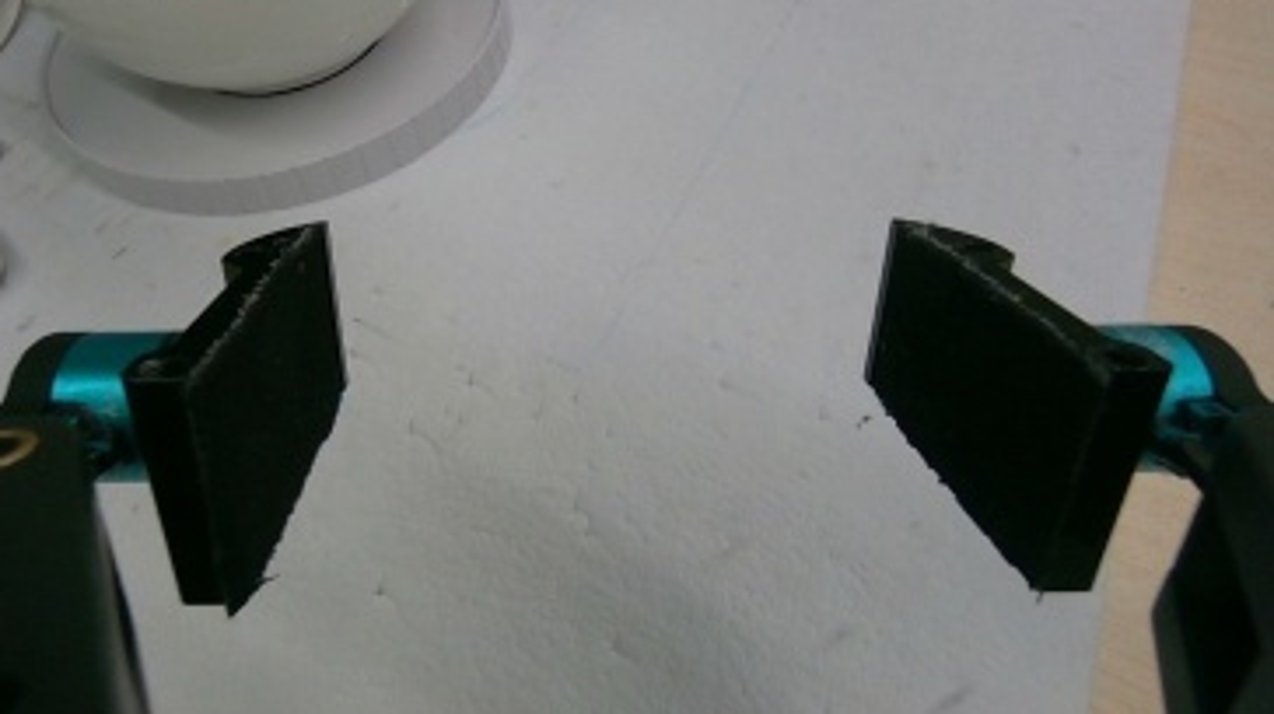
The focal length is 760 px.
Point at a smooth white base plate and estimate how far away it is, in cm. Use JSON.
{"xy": [229, 155], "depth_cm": 23.5}
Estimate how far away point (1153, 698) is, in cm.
14.2
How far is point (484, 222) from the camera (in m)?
0.23
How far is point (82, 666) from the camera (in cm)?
4.6
